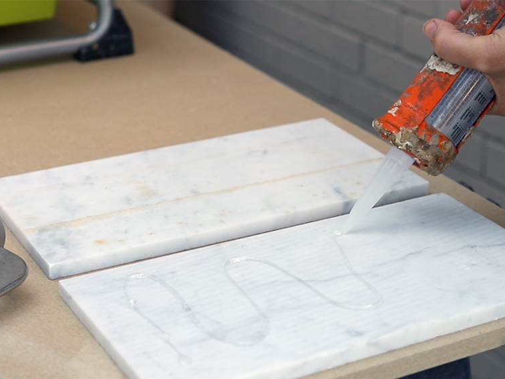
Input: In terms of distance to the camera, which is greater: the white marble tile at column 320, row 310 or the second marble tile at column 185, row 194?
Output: The second marble tile.
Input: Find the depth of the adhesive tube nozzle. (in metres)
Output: Roughly 0.763 m.
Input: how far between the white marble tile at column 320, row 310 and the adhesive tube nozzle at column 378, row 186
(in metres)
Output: Roughly 0.130 m.
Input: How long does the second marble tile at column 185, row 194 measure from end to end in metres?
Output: Roughly 0.293 m.
